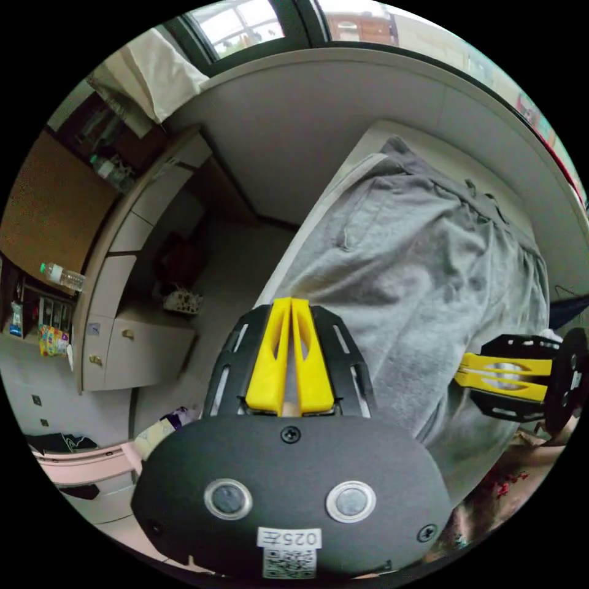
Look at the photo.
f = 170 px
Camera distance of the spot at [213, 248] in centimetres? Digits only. 110.4
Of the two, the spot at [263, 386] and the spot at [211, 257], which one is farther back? spot at [211, 257]
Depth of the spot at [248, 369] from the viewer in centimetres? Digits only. 7.1
